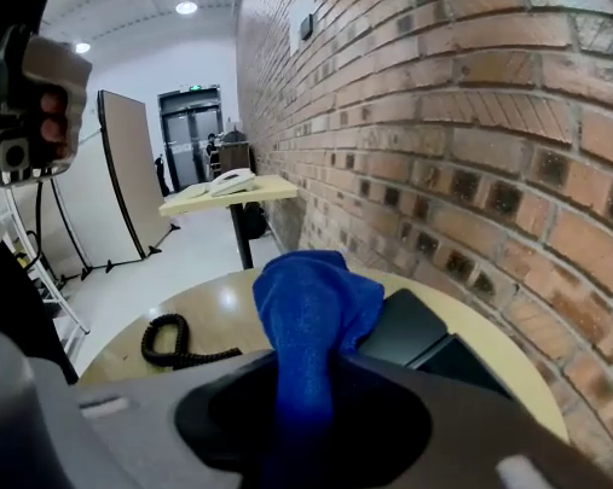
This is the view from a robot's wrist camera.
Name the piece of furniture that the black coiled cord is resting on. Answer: The round table
How far is the spot at pixel column 416, row 331 from where the picture was taken? Answer: about 9.6 cm
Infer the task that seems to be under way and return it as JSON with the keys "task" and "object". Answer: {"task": "picking up or moving a cloth at a round table", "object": "blue cloth"}
which one closer to camera, the blue cloth at pixel column 313, row 302 or the spot at column 387, row 274? Answer: the blue cloth at pixel column 313, row 302
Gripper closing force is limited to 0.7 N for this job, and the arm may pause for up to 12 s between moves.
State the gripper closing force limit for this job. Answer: 0.7 N
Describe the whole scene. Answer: A gripper is at a round, light-coloured table beside a brick wall, with a blue cloth, a black coiled cord and flat dark items in view. Behind it are another table with white items on it, a free-standing partition and a glass door beneath a green sign. Part of another robotic-looking hand or gripper shows at the upper left.
